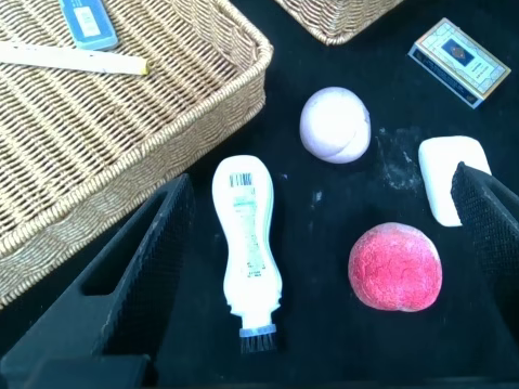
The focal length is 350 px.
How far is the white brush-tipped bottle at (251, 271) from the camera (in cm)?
26.0
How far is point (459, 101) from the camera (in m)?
0.383
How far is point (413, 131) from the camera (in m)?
0.359
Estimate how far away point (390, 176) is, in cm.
33.7
